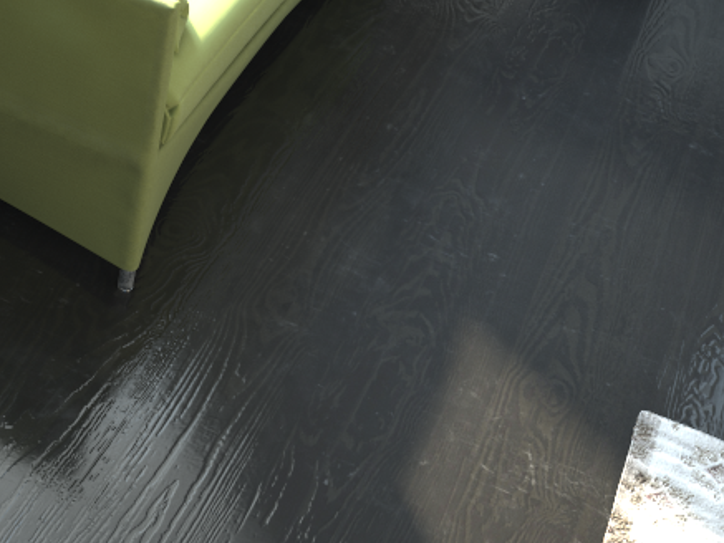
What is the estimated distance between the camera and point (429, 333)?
2.92 m

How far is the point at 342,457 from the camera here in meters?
2.60

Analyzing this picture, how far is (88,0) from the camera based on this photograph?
245cm

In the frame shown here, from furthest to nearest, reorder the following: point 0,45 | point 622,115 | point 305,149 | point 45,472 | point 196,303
1. point 622,115
2. point 305,149
3. point 196,303
4. point 0,45
5. point 45,472

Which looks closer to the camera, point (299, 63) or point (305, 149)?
point (305, 149)

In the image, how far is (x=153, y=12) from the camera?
2.43 meters

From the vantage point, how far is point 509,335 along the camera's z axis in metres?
2.99

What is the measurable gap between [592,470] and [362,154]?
963 mm

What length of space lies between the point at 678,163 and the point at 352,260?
1.06 m

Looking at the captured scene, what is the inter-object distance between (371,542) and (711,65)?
2.18 m

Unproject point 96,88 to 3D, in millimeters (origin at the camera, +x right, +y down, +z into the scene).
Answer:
(-462, -319, 2548)

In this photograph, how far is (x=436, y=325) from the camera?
9.68 ft

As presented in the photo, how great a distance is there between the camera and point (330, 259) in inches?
119

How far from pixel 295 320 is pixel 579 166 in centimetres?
102

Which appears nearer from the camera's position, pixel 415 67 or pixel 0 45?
pixel 0 45

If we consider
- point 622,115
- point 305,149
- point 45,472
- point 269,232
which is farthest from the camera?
point 622,115

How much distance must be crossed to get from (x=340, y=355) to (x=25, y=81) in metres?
0.78

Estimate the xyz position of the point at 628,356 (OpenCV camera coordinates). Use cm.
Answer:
(55, 18, 304)

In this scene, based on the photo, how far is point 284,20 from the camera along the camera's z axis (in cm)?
369

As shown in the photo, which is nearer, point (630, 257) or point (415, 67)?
point (630, 257)

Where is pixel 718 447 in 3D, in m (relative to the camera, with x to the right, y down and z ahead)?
(0.69, 0.34, 2.87)

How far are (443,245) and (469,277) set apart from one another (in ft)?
0.34

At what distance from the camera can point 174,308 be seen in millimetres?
2773
